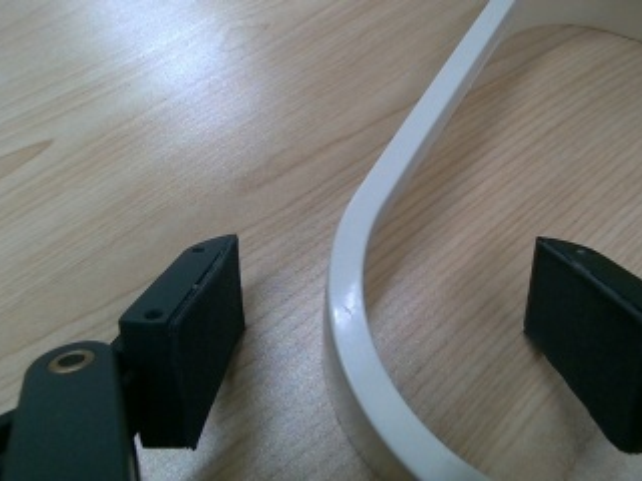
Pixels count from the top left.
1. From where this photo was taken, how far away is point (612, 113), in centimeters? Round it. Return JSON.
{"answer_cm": 13}
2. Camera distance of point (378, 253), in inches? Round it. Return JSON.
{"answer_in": 4}
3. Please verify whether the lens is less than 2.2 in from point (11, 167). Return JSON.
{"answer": false}
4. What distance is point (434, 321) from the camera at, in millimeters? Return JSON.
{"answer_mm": 104}
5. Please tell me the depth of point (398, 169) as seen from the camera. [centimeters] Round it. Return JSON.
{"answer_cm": 9}
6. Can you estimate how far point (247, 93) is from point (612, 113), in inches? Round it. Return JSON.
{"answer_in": 5}
